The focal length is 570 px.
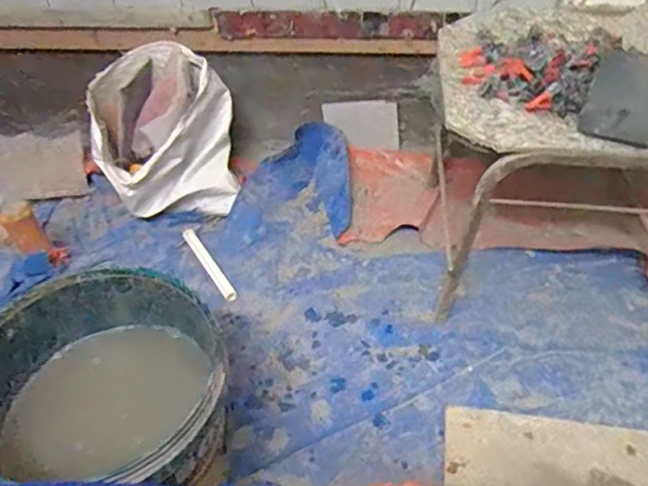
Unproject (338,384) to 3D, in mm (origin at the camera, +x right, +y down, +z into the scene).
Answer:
(25, 249, 1001)

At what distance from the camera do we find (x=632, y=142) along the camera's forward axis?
0.799 meters

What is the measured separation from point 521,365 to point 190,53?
2.968 feet

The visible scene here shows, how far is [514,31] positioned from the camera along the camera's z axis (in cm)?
103.9

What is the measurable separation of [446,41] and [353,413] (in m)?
0.691

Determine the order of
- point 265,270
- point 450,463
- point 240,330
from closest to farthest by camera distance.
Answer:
point 450,463
point 240,330
point 265,270

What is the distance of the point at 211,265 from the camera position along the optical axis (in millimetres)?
1207

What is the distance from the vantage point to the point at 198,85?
1.173 m

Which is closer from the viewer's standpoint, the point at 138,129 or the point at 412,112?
the point at 138,129

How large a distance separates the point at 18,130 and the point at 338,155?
840 mm

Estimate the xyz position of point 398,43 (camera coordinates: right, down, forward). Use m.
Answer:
(0.165, -0.444, 1.261)

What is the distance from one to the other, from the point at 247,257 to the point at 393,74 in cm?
55.1

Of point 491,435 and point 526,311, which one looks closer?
point 491,435

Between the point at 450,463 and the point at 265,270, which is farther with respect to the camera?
the point at 265,270

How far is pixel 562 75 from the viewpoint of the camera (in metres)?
0.893

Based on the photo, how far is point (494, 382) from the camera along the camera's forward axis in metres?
1.000

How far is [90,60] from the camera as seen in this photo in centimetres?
133.8

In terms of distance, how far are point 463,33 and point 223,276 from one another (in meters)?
0.669

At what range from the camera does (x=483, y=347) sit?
1.048 metres

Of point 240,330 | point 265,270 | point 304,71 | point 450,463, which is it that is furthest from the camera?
point 304,71

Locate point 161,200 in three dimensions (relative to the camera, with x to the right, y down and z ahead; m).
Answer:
(-0.359, -0.094, 1.249)

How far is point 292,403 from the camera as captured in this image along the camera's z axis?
978 millimetres

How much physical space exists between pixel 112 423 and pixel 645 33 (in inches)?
43.11
